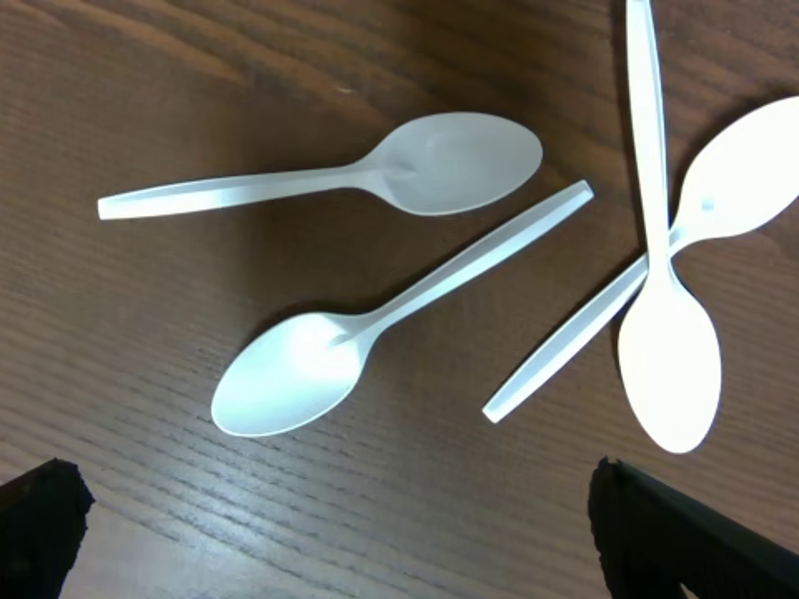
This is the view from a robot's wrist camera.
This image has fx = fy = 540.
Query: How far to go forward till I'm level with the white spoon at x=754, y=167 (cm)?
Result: 13.4
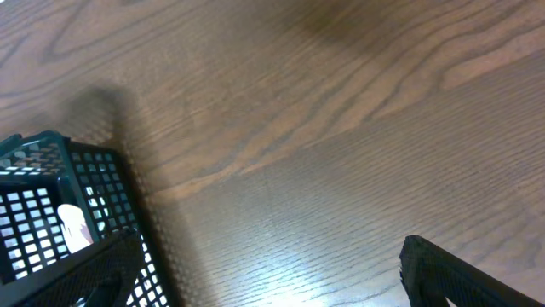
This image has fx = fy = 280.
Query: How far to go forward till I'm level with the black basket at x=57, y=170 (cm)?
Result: 22.0
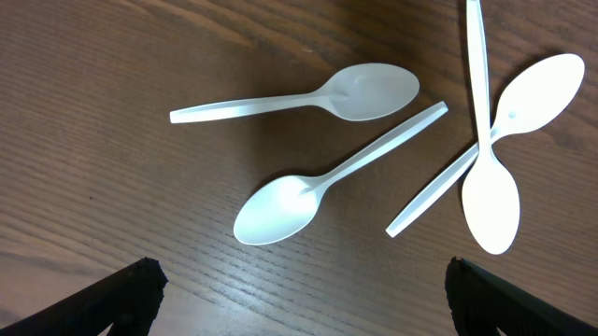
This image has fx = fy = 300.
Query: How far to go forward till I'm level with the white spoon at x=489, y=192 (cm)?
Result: 10.8
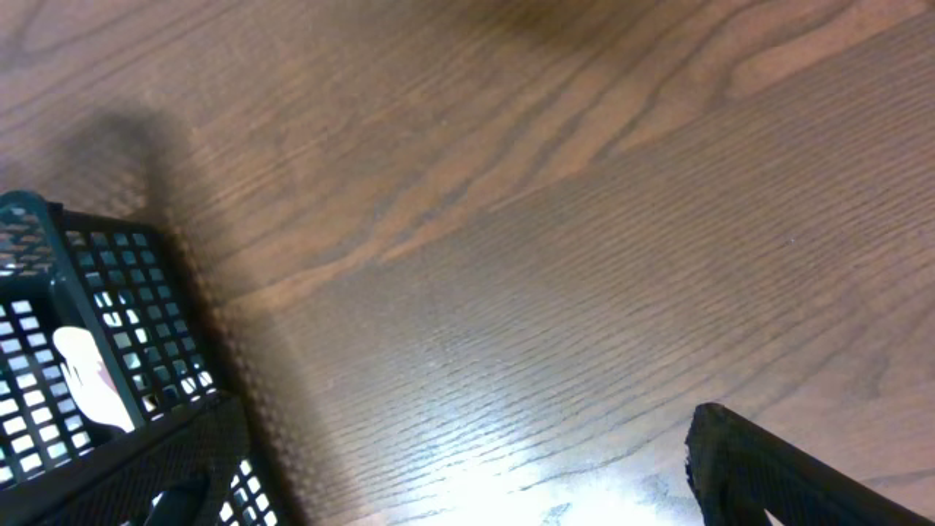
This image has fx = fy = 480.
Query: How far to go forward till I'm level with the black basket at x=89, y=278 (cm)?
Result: 15.2
